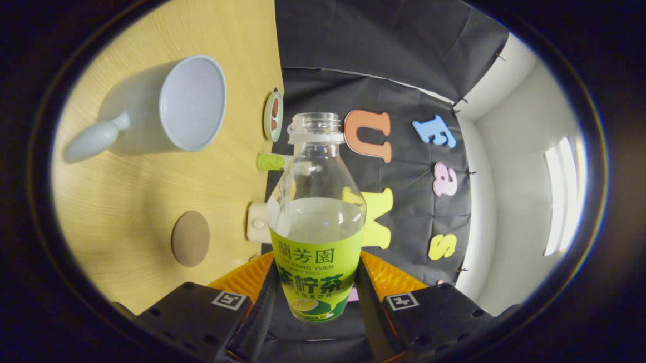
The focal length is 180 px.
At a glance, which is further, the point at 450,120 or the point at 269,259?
the point at 450,120

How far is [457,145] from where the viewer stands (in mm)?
1019

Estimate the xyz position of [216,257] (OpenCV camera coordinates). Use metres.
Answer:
(-0.206, 0.170, 0.272)

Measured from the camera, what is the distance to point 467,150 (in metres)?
1.066

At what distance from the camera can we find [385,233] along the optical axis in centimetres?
84.6

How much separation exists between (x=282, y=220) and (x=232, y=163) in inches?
12.90

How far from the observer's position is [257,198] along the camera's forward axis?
1.893 ft

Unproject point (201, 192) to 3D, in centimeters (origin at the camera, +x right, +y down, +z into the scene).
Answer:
(-19.2, 2.0, 23.7)

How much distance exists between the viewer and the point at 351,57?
0.760 meters

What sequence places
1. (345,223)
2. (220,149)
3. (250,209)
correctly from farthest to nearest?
1. (250,209)
2. (220,149)
3. (345,223)

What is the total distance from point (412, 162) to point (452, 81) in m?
0.821

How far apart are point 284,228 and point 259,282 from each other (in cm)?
4.4

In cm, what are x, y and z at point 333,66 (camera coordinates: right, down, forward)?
(6.3, -76.5, 83.7)

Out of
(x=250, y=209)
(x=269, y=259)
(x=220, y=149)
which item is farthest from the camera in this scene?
(x=250, y=209)

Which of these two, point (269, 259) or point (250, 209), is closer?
point (269, 259)

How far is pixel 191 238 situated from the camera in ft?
0.651

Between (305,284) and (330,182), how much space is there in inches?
3.07

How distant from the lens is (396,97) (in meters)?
0.962

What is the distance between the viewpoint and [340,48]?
697 mm

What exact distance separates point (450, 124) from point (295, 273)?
1.479 meters

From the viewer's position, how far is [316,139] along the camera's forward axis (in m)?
0.096

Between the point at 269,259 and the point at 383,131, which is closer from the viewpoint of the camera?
the point at 269,259

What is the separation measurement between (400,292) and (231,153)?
38.5cm
